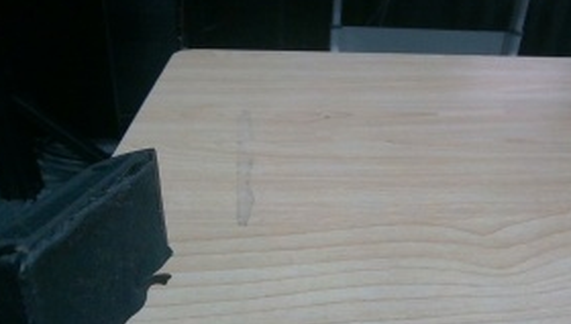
[request] Depth reading at the surface at [9, 135]?
(A) 124cm
(B) 78cm
[reply] A
[request] Estimate how far from the lens the surface at [304, 119] is.
(A) 35cm
(B) 64cm
[reply] A
[request] I'm wondering how far the surface at [364, 208] is from the surface at [304, 119].
(A) 13cm
(B) 26cm
[reply] A
